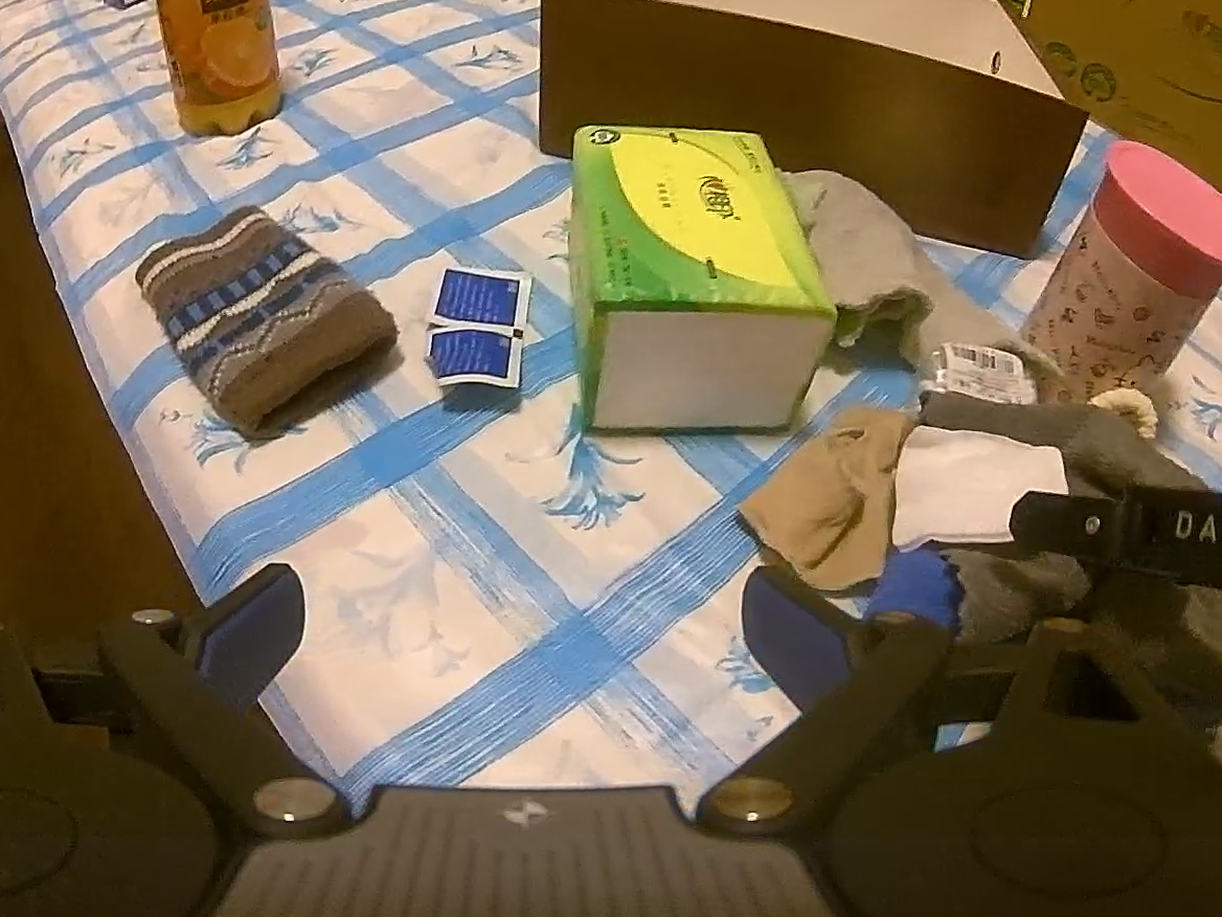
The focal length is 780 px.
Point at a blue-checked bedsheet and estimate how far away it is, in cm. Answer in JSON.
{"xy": [379, 477], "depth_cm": 32.9}
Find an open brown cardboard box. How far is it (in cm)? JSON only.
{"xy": [808, 80], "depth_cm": 40.6}
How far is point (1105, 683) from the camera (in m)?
0.067
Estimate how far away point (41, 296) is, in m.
1.205
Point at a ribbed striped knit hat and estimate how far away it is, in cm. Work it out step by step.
Pixel: (264, 320)
Opposite edges: (176, 358), (330, 259)
Apparent size = √((330 − 176)² + (358 − 259)²) = 183 px
Physical size ≈ 9.1 cm
Depth = focal length × physical size ÷ apparent size = 780 × 9.1 ÷ 183 = 38.8 cm
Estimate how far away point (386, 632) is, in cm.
28.1
